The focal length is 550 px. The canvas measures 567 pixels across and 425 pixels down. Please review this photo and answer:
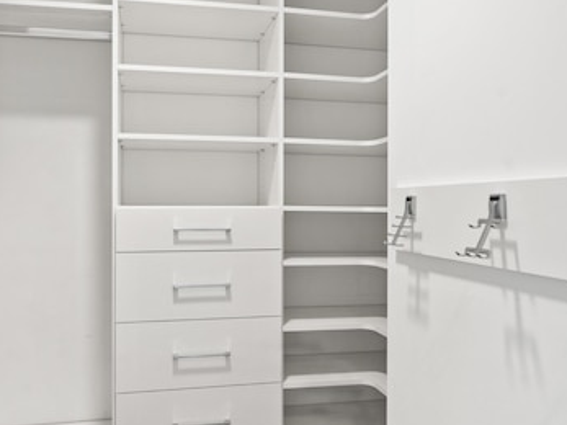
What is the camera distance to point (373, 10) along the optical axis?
8.70ft

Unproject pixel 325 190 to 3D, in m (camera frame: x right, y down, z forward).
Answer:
(0.19, -0.10, 2.59)

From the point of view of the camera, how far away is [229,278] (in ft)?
6.78

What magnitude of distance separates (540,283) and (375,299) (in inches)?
61.1

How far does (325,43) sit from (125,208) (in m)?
1.22

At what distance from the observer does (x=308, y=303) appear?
2.56m

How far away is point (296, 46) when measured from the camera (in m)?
2.52

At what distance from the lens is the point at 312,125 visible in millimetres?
2556

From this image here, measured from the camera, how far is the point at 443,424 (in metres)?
1.46

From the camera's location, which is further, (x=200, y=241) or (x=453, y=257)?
(x=200, y=241)

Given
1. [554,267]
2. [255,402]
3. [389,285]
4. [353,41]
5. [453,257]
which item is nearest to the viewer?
[554,267]

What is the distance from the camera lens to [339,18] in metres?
2.22

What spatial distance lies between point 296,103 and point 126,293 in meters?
1.16

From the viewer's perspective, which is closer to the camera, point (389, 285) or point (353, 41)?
point (389, 285)

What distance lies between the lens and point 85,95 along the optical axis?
7.61ft

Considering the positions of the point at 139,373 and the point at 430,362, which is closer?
the point at 430,362

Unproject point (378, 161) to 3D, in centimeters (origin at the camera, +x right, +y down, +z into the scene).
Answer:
(45, -25, 266)

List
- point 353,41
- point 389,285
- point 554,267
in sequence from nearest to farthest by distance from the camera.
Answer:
point 554,267, point 389,285, point 353,41

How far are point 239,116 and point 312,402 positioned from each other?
1340 millimetres

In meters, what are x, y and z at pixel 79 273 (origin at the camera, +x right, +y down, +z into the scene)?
(-0.88, 0.26, 2.34)

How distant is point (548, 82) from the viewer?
1.08 m

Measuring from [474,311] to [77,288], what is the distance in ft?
5.49

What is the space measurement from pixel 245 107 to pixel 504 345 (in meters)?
1.60
